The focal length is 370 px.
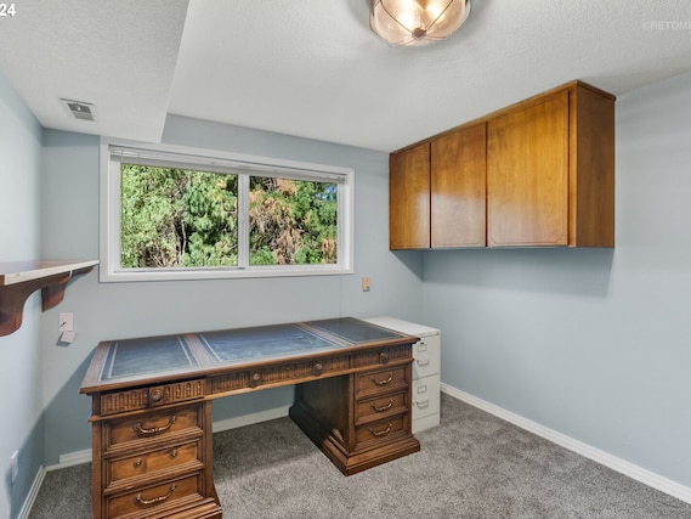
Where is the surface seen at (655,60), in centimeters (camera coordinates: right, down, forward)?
(152, -98, 180)

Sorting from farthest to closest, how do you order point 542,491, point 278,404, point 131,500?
1. point 278,404
2. point 542,491
3. point 131,500

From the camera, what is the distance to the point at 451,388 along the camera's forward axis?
3438 millimetres

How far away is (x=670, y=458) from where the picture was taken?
6.62 feet

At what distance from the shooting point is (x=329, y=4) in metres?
1.42

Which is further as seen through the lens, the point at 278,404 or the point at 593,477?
the point at 278,404

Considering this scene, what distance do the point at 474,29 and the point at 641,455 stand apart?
2.48 meters

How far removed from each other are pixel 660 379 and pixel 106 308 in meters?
3.33

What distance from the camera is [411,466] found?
2.29m

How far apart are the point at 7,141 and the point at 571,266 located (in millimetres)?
3154

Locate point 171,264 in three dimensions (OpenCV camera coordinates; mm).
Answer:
(-1260, 34, 2714)

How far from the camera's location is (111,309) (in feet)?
7.89

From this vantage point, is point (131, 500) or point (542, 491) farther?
point (542, 491)

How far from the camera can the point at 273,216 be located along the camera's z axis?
3095 millimetres

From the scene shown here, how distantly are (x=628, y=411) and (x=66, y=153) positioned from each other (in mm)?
3733

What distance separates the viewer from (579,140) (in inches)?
81.1

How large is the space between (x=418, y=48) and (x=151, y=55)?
1124 mm

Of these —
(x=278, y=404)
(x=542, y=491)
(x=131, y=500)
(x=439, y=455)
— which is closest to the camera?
(x=131, y=500)

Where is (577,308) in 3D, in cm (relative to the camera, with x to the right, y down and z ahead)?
(155, 32, 247)

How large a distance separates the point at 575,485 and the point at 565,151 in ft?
6.18

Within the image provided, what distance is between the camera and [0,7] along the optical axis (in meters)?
1.12

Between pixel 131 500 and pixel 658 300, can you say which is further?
pixel 658 300

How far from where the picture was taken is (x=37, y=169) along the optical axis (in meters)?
2.11
